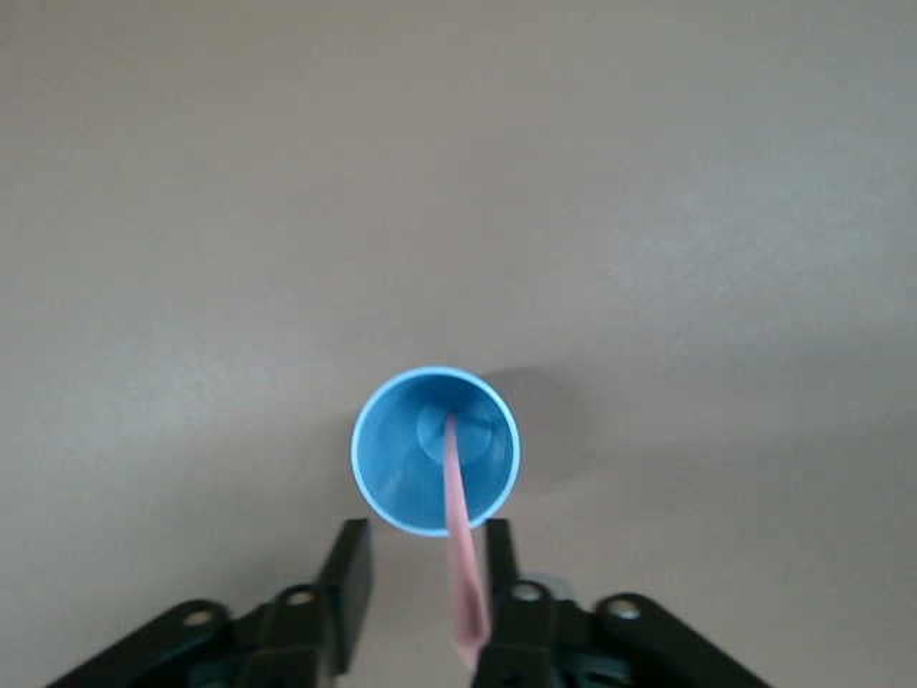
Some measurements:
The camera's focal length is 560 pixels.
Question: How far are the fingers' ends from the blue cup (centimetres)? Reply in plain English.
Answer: approx 16 cm

